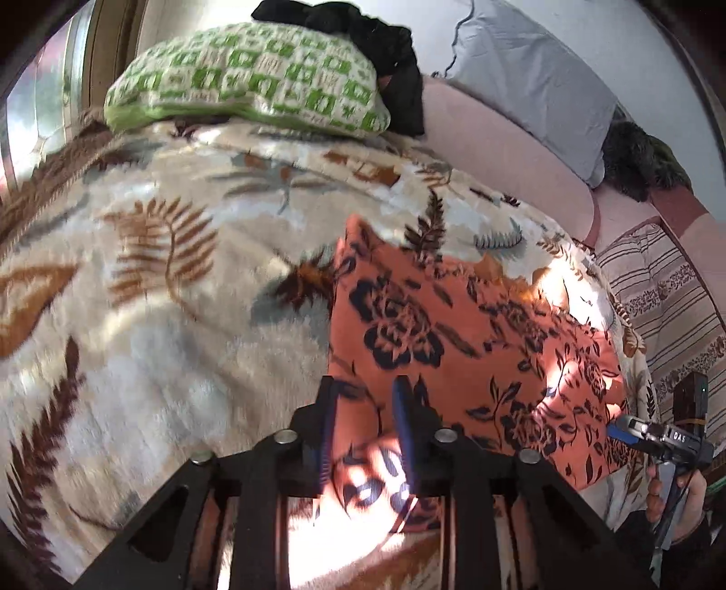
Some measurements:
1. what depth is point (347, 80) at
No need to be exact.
It's about 0.32 m away.
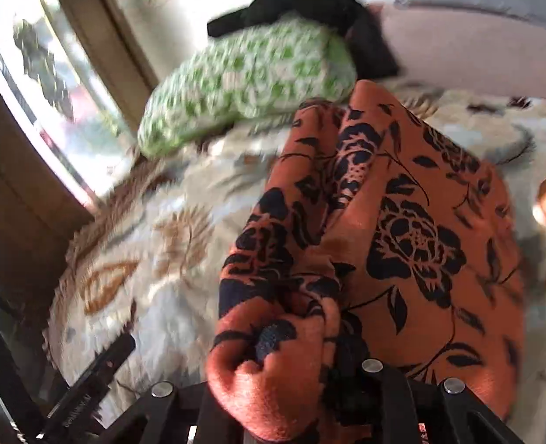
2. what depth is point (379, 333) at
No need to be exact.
It's about 0.11 m away.
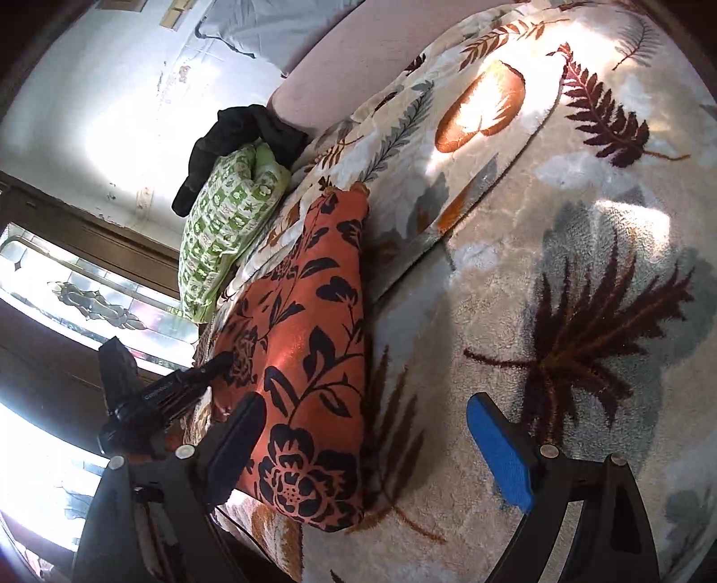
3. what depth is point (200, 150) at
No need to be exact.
It's about 0.56 m away.
